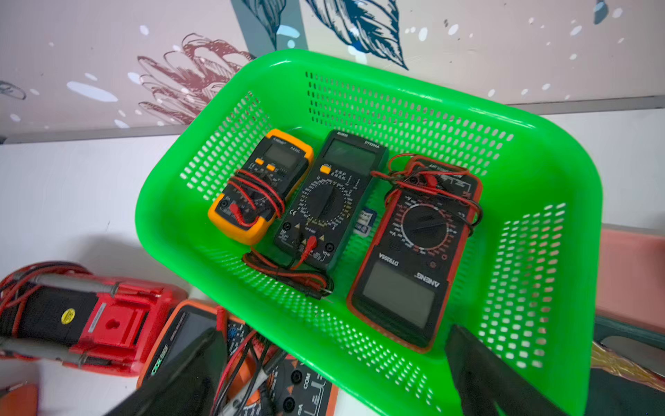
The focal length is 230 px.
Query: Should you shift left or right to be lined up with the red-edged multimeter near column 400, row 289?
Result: right
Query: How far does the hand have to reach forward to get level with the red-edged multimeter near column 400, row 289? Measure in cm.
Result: 10.3 centimeters
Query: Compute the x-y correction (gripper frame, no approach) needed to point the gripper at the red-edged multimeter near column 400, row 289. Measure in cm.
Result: right 6.2 centimeters, then down 7.8 centimeters
